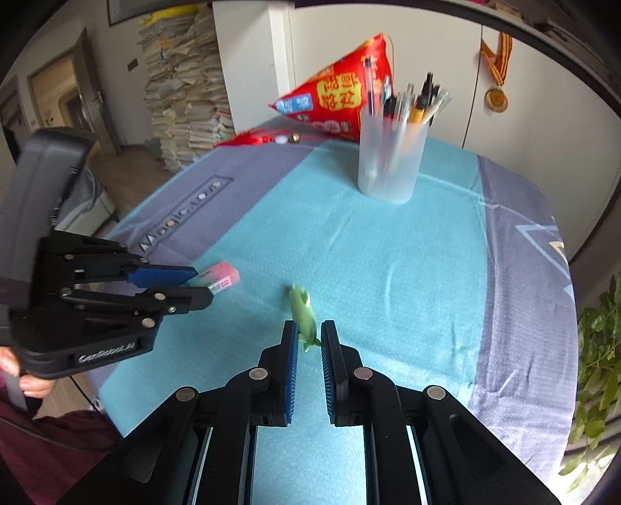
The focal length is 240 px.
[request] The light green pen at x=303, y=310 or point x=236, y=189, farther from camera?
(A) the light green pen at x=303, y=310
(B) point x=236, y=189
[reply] (B) point x=236, y=189
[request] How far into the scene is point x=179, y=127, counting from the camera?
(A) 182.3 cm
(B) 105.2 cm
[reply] (B) 105.2 cm
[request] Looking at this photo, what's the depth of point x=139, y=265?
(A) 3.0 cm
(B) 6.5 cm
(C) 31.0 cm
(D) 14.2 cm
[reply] (D) 14.2 cm
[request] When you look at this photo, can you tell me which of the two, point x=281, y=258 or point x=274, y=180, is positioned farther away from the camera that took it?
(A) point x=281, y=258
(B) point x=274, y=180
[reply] (B) point x=274, y=180
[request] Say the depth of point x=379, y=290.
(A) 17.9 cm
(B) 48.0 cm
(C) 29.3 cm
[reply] (A) 17.9 cm
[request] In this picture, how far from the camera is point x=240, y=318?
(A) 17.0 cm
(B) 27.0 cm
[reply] (A) 17.0 cm
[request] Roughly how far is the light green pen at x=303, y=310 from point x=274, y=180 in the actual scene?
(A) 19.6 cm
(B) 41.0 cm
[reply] (A) 19.6 cm
